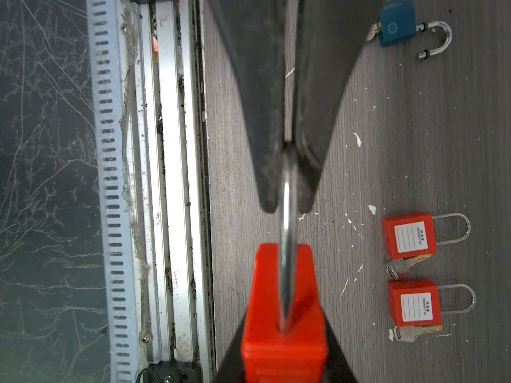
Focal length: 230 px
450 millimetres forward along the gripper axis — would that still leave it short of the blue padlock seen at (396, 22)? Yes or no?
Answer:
No.
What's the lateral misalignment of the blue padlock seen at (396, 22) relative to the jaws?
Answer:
12.0 centimetres right.
